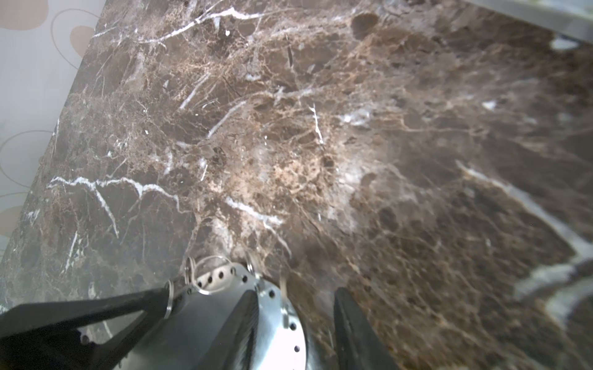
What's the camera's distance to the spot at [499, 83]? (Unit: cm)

8.8

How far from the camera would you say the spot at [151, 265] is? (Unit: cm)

16.4

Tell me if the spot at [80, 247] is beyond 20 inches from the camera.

No.

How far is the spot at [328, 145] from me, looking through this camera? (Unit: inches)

4.6

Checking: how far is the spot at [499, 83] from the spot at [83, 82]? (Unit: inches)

19.5

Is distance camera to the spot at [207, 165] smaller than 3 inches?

No.

